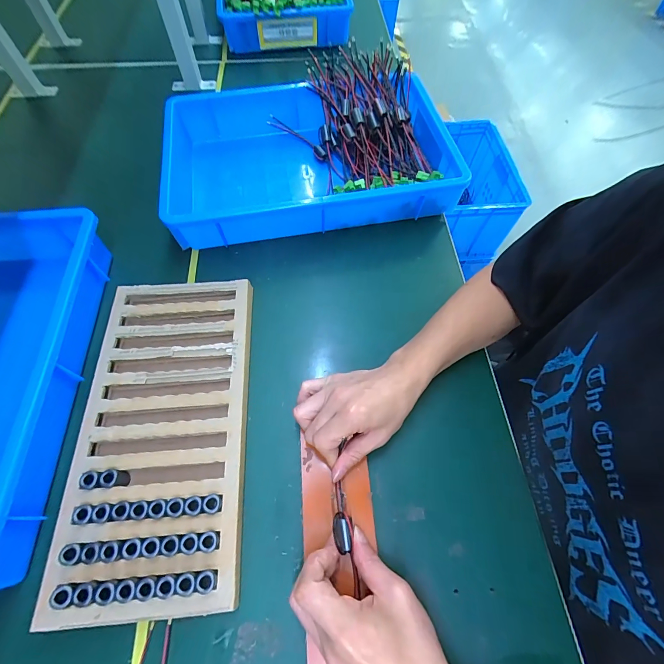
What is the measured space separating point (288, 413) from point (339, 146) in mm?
444

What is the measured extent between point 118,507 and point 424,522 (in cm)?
30.6

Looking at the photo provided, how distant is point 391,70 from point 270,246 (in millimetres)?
357

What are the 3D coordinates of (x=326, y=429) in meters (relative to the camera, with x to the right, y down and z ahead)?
(-0.005, 0.096, 0.337)

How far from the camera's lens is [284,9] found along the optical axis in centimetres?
62.2

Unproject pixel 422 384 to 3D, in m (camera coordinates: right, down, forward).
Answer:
(0.097, 0.057, 0.368)

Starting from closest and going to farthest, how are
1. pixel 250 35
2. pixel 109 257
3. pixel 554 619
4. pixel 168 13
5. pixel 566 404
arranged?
1. pixel 566 404
2. pixel 554 619
3. pixel 109 257
4. pixel 168 13
5. pixel 250 35

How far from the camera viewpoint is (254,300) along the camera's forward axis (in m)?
0.472

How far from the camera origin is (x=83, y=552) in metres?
0.312

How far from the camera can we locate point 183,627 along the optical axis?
309 mm

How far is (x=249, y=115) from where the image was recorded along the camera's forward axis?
0.582 metres

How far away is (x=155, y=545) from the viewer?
12.50 inches

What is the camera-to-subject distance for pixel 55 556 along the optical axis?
0.316 meters

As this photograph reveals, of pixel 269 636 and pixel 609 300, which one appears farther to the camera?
pixel 269 636

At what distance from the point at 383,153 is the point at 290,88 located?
0.181 meters

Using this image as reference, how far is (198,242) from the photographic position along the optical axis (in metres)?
0.490

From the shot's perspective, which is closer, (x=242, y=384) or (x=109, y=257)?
(x=242, y=384)

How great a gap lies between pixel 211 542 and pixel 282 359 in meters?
0.207

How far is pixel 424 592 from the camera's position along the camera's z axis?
31.9cm

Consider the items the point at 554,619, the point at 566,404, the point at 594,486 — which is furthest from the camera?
the point at 554,619

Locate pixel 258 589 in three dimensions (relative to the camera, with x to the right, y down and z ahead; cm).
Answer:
(-7.0, 24.8, 32.8)

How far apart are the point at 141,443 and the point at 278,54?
77.3 cm

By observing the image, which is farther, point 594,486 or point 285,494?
point 285,494
